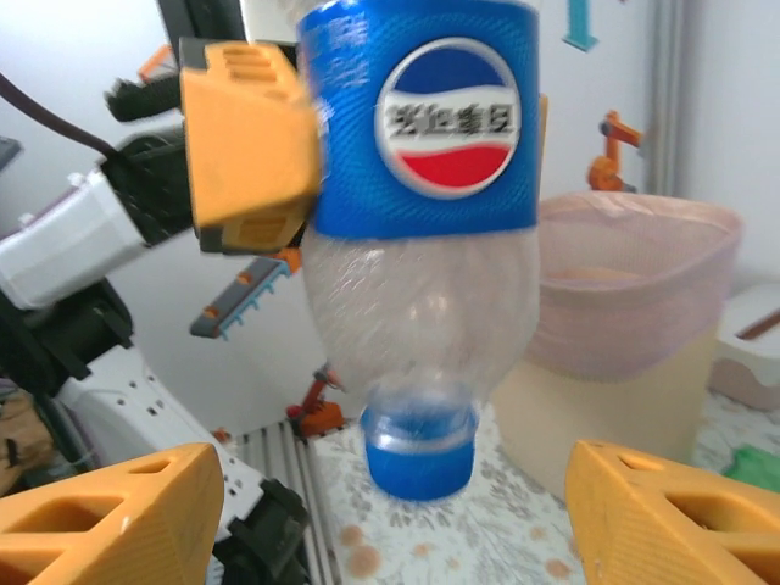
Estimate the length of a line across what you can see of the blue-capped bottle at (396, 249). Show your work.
Physical size ≈ 5.0 cm
Edges: (302, 251), (536, 248)
Apparent size = sqrt((536 - 302)^2 + (251 - 248)^2) = 234 px
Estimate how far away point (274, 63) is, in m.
0.121
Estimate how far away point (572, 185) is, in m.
0.819
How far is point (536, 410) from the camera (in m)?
0.487
